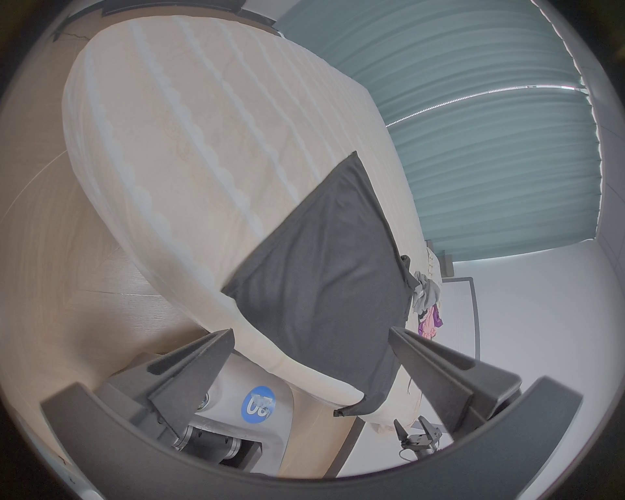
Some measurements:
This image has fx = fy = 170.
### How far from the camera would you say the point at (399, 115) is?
~1.130 m

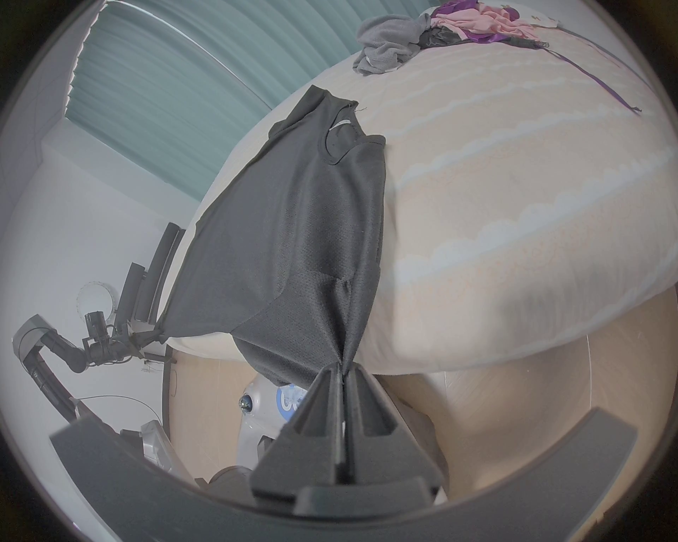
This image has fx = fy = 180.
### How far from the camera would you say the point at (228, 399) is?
~0.798 m

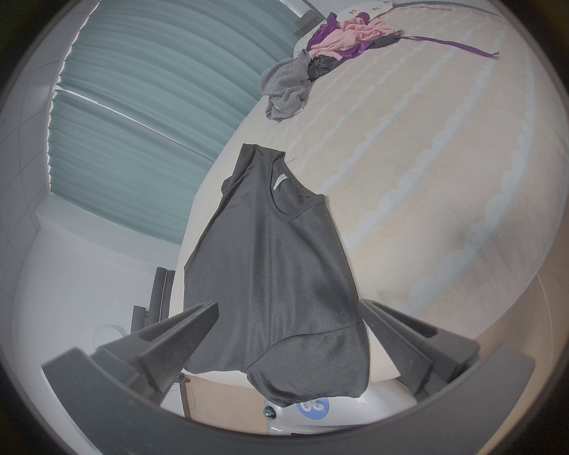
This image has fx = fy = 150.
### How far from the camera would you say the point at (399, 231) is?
~0.110 m

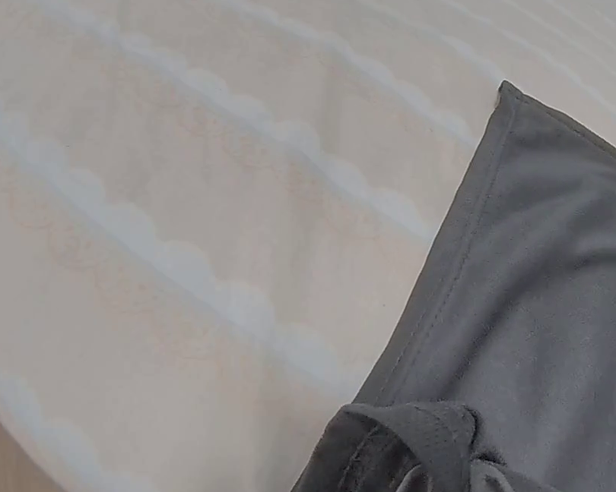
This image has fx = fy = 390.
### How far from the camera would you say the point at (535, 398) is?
~0.138 m

